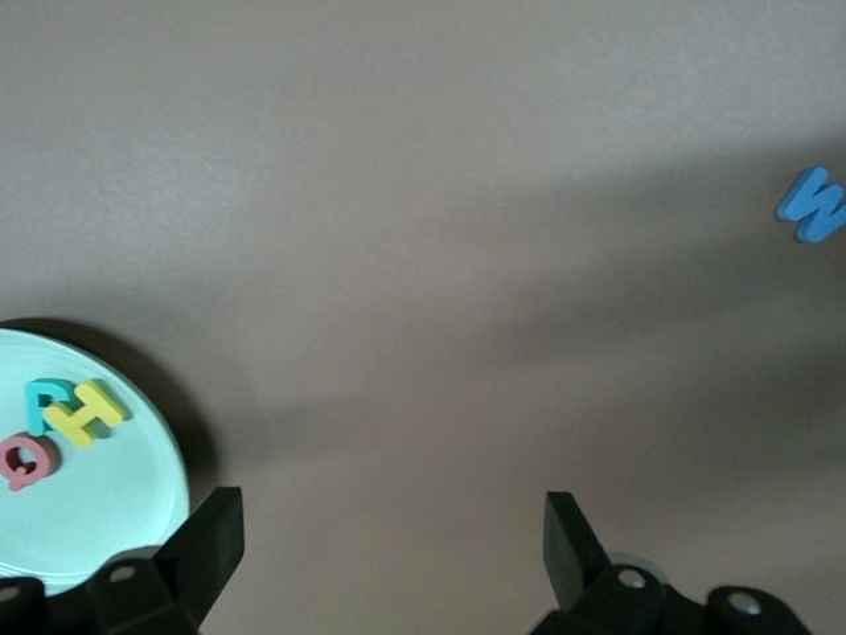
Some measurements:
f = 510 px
Operator: Which direction of camera yaw, right or left, would take the red letter near [27, 461] farther from the middle of the image?
Robot: Right.
Operator: If the robot grabbed at the view's centre and missed the teal letter near [46, 394], on which side of the teal letter near [46, 394] did that attempt land, right or left?
Robot: Right.
Operator: Which half of the picture (right or left) would you mask so that the red letter near [27, 461] disappears?
Robot: Left.
